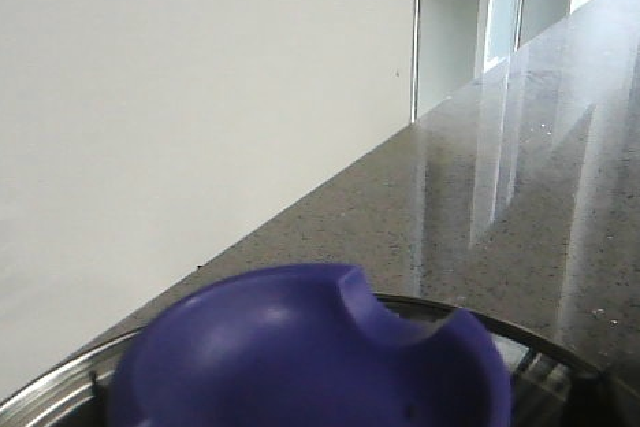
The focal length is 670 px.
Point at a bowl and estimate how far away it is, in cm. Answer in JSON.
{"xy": [289, 413], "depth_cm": 10.8}
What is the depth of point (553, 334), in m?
0.422
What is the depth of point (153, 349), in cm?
11.0
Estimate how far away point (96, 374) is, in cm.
17.5
